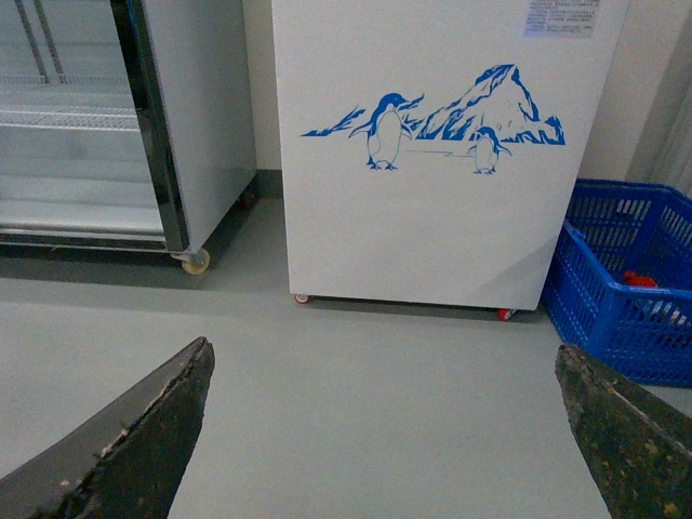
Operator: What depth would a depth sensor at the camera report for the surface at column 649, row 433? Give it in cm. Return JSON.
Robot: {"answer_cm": 7.3}
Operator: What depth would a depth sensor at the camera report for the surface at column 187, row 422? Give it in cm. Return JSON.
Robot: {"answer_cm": 8.7}
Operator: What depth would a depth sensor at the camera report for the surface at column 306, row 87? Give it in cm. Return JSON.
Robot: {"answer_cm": 68.9}
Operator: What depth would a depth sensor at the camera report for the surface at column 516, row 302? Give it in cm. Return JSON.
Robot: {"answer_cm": 86.1}
